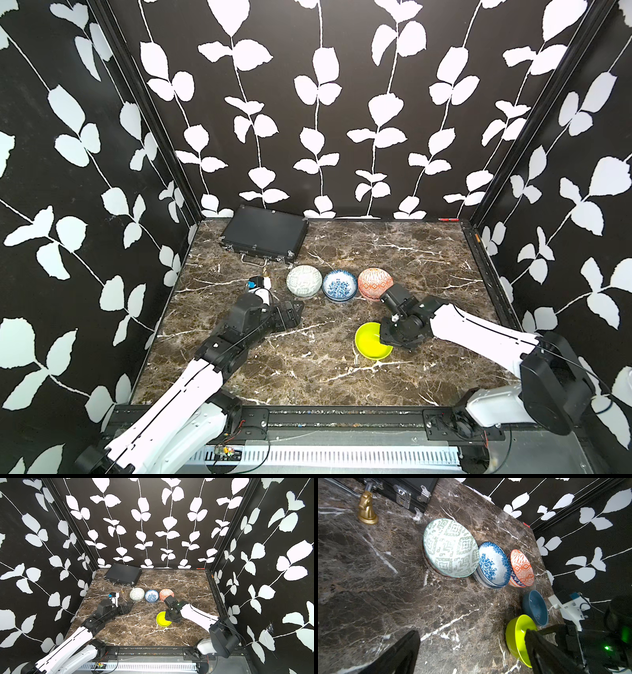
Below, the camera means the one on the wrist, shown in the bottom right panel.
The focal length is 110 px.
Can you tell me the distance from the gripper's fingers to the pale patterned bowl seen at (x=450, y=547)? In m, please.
Approximately 0.203 metres.
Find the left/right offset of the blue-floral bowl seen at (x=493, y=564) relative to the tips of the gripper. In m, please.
Right: 0.064 metres.
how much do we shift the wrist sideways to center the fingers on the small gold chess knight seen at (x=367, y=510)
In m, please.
Left: 0.180 metres.
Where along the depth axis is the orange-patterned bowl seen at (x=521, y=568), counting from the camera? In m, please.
Approximately 0.371 metres.
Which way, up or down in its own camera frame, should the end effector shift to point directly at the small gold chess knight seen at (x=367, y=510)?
Up.
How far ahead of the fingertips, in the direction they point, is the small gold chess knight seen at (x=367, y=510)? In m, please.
Approximately 0.151 metres.
